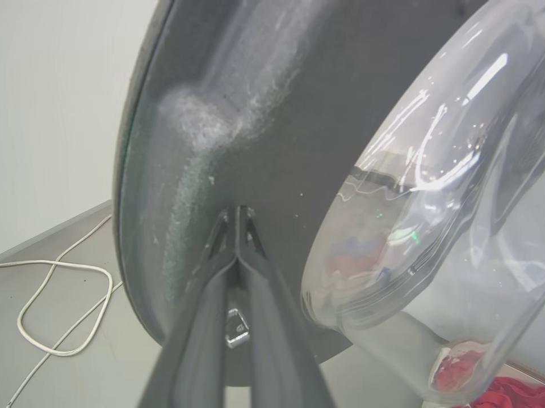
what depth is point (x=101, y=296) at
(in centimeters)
65 cm.

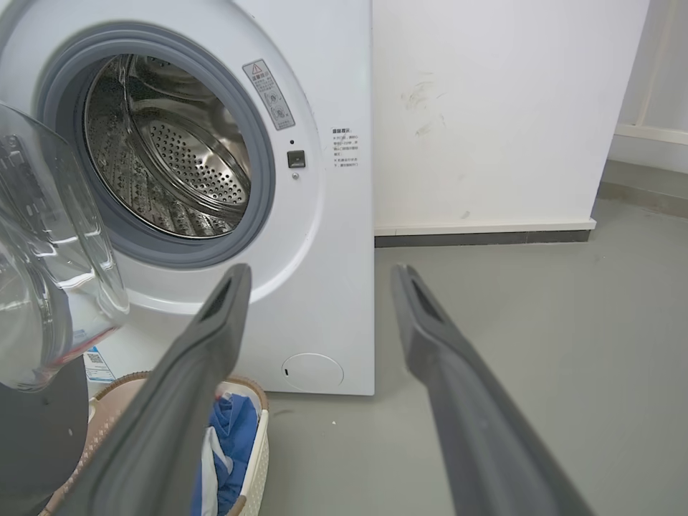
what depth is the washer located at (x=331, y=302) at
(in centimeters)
56 cm.

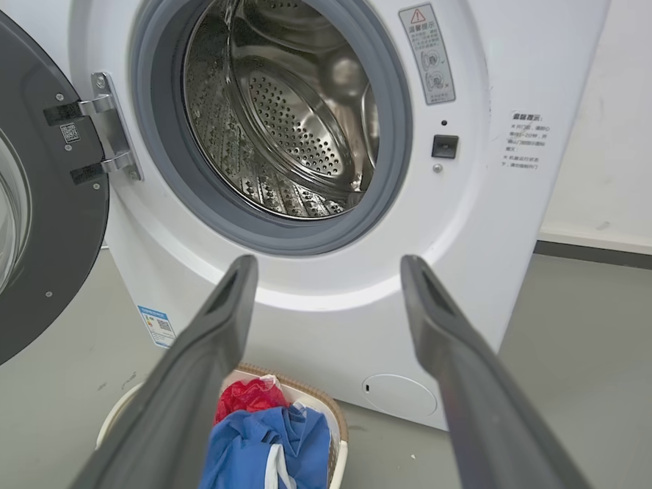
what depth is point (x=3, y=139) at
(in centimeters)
37 cm.

